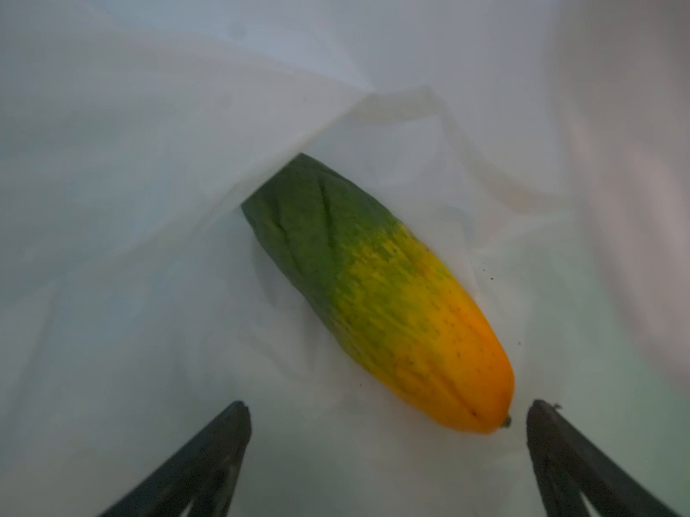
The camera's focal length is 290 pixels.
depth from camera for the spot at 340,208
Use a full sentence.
Measured from the camera, the spot at 340,208 is 11.4 centimetres away.
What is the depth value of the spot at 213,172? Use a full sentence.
From where the picture was taken, the spot at 213,172 is about 16.1 centimetres away.
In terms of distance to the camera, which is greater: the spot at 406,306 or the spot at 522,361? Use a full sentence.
Of the spot at 406,306 and the spot at 522,361, the one with the larger depth is the spot at 522,361.
